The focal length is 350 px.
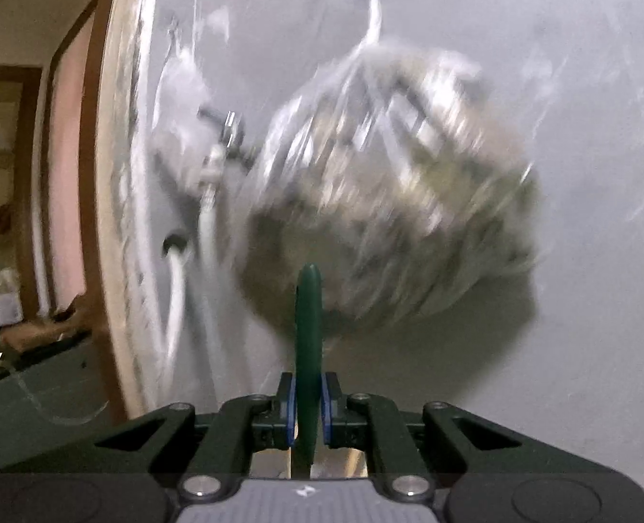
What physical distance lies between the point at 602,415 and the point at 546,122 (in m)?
0.305

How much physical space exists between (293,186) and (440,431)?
0.197 metres

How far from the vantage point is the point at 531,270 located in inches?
12.14

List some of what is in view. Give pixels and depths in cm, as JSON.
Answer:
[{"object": "white hose", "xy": [174, 298], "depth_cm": 43.3}, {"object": "green knife handle", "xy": [308, 308], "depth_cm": 12.4}]

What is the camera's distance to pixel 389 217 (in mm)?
237

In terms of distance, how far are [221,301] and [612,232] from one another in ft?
1.732

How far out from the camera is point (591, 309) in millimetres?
274

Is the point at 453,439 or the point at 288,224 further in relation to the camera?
the point at 288,224

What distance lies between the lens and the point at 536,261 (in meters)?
0.305

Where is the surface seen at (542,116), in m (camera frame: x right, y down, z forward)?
(0.219, -0.149, 0.285)

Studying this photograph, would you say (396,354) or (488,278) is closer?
(488,278)

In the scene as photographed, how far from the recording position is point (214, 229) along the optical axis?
392 mm

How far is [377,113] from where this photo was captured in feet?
0.815

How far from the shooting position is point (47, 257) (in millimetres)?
1158

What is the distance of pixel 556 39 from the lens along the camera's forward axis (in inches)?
10.16

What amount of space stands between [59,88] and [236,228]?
1444mm

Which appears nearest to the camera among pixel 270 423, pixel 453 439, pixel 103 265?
pixel 453 439

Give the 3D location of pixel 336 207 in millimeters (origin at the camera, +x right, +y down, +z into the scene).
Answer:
(10, -37, 244)
